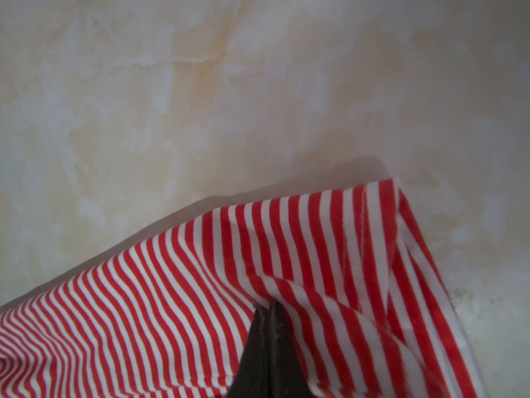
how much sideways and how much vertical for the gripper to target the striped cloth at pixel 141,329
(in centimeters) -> left: 7.4 cm and down: 4.2 cm
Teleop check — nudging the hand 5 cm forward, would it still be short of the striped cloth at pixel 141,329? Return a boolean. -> false
